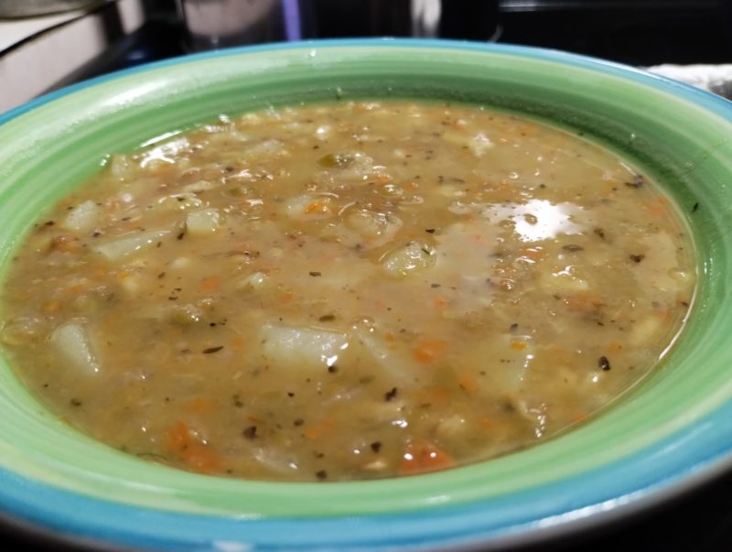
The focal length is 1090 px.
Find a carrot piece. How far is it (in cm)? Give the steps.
Location: (425, 459)
Opposite edges: (402, 460), (451, 457)
Apparent size = sqrt((451 - 402)^2 + (460 - 457)^2) = 49 px
Real size ≈ 1.4 cm
Depth = focal length * real size / apparent size = 1090 * 1.4 / 49 = 31.1 cm
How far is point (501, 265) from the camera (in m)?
0.39
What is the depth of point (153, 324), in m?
0.36
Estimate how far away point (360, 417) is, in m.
0.32
